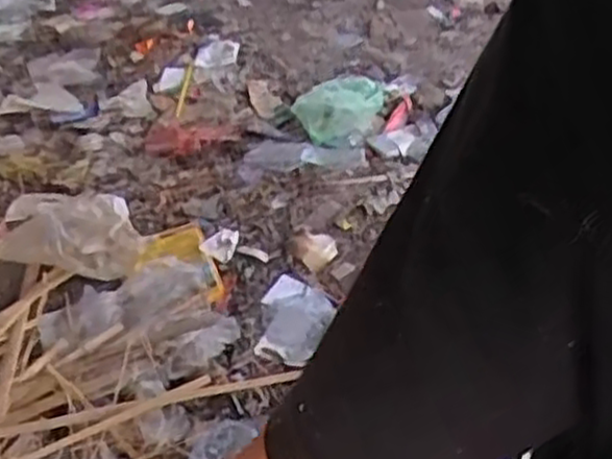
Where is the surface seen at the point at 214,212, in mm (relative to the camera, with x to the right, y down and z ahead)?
(-139, -26, 1245)

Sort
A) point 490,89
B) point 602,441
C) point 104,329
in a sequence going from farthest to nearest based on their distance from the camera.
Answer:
point 104,329
point 602,441
point 490,89

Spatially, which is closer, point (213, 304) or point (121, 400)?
point (121, 400)

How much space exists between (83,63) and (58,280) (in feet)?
2.094

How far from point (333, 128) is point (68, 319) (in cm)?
52.7

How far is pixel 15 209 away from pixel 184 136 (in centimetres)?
31.6

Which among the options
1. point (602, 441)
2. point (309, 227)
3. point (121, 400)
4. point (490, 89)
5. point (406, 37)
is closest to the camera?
point (490, 89)

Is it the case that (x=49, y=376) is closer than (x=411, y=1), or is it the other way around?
(x=49, y=376)

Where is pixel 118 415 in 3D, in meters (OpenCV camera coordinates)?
(-0.213, 0.211, 0.937)

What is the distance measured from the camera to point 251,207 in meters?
1.241

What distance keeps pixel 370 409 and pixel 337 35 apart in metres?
1.462

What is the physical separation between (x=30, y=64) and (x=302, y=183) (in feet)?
2.323

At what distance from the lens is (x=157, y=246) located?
1.171 metres

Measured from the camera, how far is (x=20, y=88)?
1565 millimetres

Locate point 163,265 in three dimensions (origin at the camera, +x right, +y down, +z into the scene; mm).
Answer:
(-200, 50, 1150)

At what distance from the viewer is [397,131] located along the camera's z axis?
4.430 feet

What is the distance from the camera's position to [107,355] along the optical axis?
41.02 inches

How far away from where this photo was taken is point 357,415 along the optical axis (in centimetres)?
29.9

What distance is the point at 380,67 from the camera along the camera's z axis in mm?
1556

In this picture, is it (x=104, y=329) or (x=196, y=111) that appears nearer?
(x=104, y=329)

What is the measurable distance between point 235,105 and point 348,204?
37.2cm

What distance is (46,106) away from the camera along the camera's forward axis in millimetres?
1522

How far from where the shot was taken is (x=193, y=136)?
1.387 metres
